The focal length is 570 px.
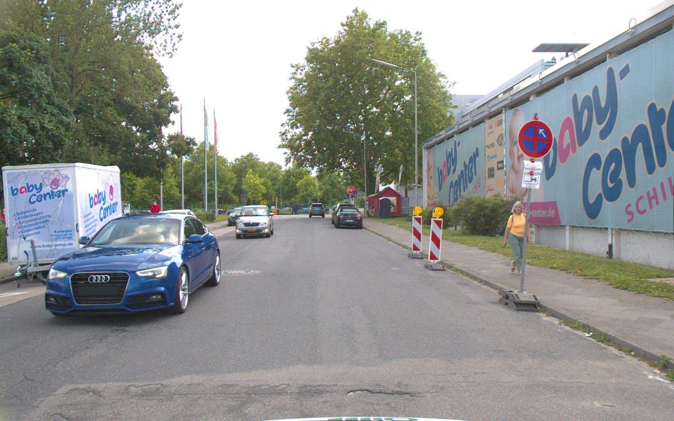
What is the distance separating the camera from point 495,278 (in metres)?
11.7

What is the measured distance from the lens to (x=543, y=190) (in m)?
27.1

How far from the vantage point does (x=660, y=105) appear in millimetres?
17962

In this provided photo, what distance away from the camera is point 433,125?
59984 mm

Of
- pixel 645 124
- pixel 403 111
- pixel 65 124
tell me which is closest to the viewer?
pixel 645 124

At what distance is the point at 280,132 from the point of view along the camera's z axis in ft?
232

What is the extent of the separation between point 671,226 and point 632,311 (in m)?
11.3

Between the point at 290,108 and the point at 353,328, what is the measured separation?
61985 mm

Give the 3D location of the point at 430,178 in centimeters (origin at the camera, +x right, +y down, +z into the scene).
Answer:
(822, -260, 5313)

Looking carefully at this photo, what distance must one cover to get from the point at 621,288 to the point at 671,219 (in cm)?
941

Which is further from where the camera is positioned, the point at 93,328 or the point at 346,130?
the point at 346,130

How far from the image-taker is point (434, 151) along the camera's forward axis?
51.1m

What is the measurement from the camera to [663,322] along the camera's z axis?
7373mm

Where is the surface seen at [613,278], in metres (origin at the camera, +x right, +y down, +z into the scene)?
(5.34, 1.34, 11.18)

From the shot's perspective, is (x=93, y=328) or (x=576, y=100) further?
(x=576, y=100)

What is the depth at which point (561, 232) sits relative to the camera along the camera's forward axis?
26026mm

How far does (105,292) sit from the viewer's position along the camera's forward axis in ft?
25.6

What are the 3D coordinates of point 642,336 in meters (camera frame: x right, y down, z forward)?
(3.48, 1.44, 6.59)

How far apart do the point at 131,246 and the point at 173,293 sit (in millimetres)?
1098

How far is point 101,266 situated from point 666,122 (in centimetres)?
1698

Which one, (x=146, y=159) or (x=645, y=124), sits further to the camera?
(x=146, y=159)

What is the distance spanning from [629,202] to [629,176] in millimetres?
857

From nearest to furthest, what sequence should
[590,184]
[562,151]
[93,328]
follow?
1. [93,328]
2. [590,184]
3. [562,151]
